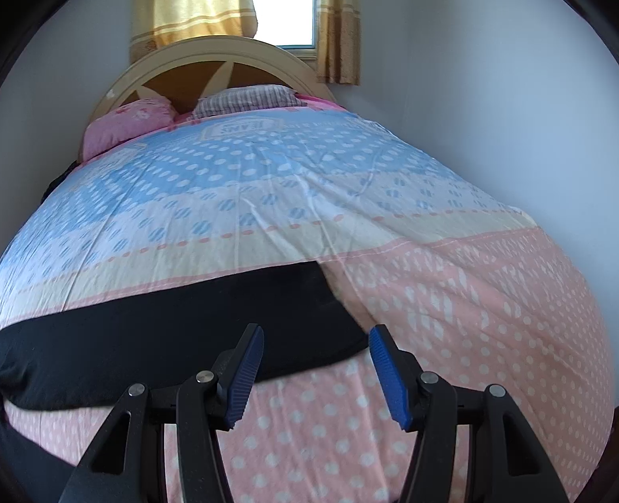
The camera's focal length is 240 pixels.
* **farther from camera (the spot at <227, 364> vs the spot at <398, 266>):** The spot at <398, 266>.
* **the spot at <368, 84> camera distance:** 143 cm.
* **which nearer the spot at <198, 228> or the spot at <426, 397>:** The spot at <426, 397>.
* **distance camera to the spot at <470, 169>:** 118 cm.
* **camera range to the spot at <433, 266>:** 24 cm.
